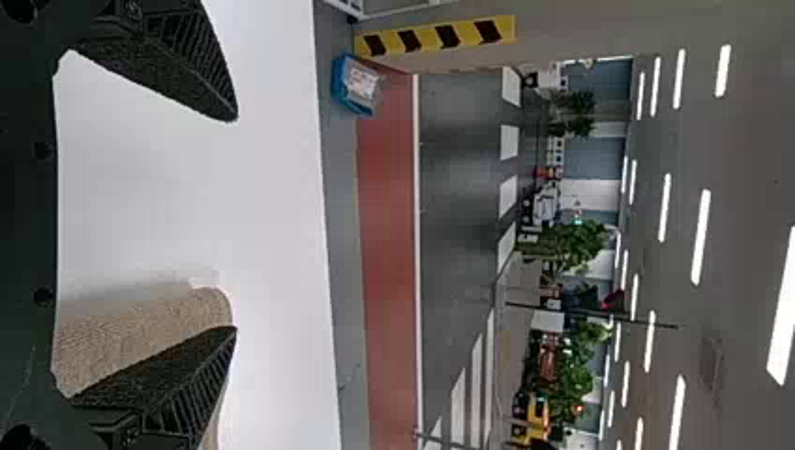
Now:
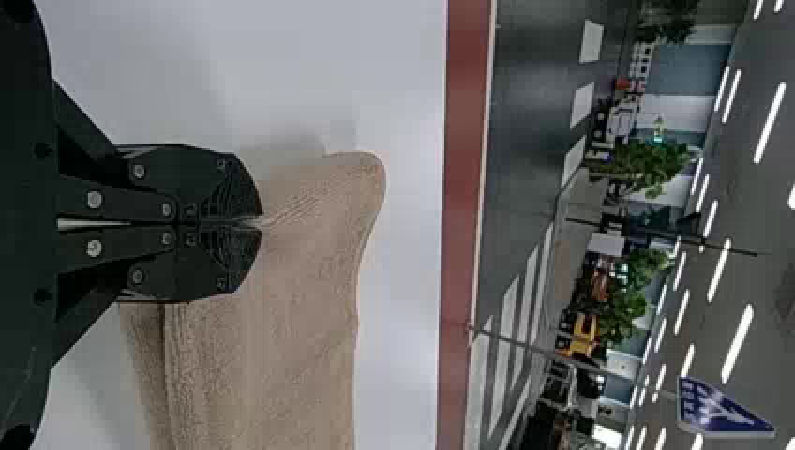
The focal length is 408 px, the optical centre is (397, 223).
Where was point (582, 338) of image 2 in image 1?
[536, 424]
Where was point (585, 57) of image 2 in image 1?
[505, 154]
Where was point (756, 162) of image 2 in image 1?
[661, 241]
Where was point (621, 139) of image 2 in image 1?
[547, 223]
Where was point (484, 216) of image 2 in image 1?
[423, 315]
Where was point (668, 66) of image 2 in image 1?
[579, 155]
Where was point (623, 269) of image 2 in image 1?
[567, 343]
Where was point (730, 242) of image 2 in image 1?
[654, 315]
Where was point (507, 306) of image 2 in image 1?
[455, 405]
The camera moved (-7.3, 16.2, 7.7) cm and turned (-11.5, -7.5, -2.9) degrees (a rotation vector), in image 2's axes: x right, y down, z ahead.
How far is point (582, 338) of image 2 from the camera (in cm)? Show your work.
In image 1: (536, 424)
Lens distortion: small
Corrected for the turn = (536, 424) rotated by (11.5, 7.5, 2.9) degrees = (577, 345)
Parallax in y = 345 - 338 = 7 px, too small to triangulate
Estimated depth ≈ 842.7 cm
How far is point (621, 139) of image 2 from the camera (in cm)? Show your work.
In image 1: (547, 223)
Lens distortion: small
Corrected for the turn = (547, 223) rotated by (11.5, 7.5, 2.9) degrees = (617, 147)
Parallax in y = 147 - 139 = 8 px, too small to triangulate
Estimated depth ≈ 852.3 cm
